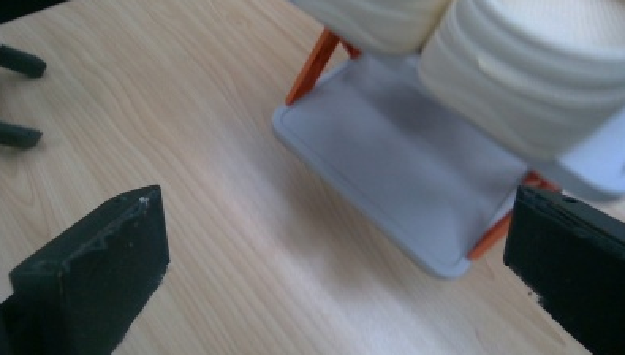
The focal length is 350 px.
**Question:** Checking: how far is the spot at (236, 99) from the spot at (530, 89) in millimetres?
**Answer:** 291 mm

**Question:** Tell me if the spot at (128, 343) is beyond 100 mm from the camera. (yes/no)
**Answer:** Yes

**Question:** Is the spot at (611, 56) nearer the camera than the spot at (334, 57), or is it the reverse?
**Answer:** The spot at (611, 56)

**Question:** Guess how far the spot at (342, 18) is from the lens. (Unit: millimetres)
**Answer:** 223 mm

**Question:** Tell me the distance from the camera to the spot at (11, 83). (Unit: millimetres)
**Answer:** 370 mm

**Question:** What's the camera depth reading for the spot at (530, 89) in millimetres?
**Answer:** 172 mm

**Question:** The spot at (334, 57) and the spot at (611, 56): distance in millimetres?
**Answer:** 306 mm

